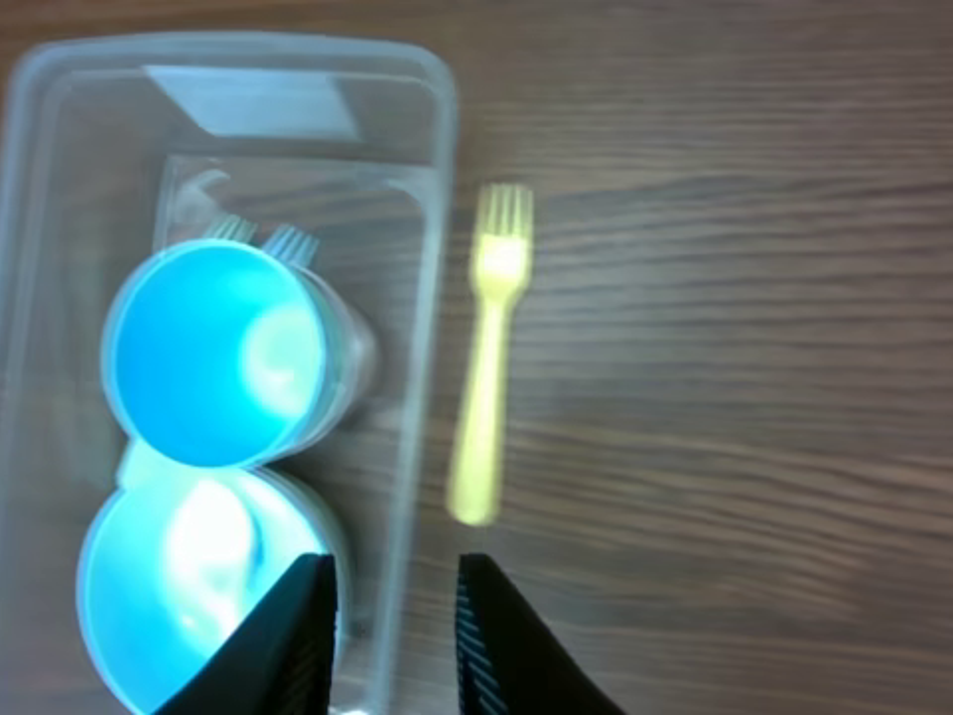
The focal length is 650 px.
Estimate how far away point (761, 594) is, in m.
0.28
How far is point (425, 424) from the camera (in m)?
0.32
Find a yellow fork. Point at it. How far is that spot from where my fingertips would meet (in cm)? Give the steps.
Where the fingertips would meet: at (382, 591), depth ≈ 9.5 cm
Yellow fork: at (505, 201), depth ≈ 31.3 cm
Forward = object depth − fingertip depth = 31.3 − 9.5 = 21.8 cm
Right of the fingertips ≈ 5.9 cm
Down from the fingertips ≈ -10.9 cm
Total distance = √(forward² + right² + down²) = √(21.8² + 5.9² + (-10.9)²) = 25.1 cm
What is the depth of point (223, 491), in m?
0.28
